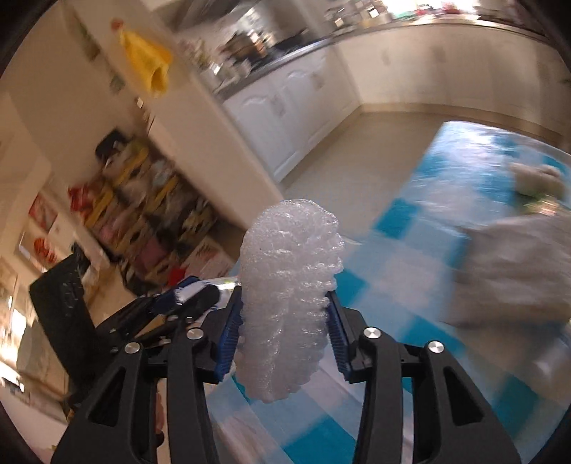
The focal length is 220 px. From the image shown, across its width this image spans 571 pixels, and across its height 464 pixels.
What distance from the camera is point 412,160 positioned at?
1095 millimetres

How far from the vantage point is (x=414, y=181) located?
0.830ft

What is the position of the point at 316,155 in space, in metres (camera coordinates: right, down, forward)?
(0.214, -0.598, 1.543)

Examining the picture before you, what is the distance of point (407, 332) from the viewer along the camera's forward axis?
0.508ft

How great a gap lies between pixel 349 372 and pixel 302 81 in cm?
163.1

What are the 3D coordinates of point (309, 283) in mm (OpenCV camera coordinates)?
(10, 22, 103)

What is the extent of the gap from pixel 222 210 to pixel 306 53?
1272 mm

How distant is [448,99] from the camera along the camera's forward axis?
1036 millimetres

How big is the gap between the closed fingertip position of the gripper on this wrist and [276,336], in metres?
0.032

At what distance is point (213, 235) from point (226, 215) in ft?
0.668

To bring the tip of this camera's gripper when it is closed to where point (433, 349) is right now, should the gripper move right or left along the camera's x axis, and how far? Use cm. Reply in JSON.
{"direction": "right", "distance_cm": 5.3}

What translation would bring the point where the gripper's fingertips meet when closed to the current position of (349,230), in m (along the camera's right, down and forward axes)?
(0.298, -0.069, 0.896)

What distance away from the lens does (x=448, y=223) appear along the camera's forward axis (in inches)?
7.62

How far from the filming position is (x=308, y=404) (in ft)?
0.496

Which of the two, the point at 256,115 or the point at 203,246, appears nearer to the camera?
the point at 256,115

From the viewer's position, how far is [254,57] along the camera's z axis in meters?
1.143

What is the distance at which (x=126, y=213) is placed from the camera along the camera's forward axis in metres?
1.084

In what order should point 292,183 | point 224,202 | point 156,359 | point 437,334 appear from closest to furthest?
point 156,359, point 437,334, point 224,202, point 292,183

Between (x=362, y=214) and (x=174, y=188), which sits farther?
(x=174, y=188)

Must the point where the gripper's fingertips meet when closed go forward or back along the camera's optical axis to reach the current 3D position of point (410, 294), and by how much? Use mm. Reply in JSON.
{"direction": "forward", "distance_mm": 45}

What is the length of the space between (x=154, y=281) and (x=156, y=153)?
81.8cm

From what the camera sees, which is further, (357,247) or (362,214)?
(362,214)

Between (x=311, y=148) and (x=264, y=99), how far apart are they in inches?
20.01

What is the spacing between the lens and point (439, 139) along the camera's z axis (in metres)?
0.277

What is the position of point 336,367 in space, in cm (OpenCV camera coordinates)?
(4.3, 11.4, 16.5)

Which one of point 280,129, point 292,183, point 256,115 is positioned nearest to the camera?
point 256,115

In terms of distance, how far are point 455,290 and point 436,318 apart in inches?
1.20
